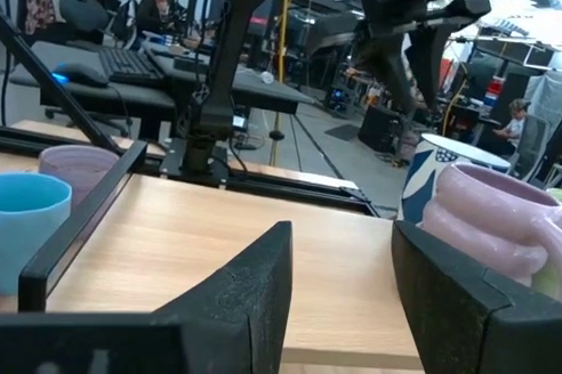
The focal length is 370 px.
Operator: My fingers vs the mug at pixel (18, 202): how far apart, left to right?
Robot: 0.313 meters left
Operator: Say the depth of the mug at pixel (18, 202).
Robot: about 0.379 meters
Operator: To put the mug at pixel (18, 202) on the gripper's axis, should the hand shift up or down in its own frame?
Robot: down
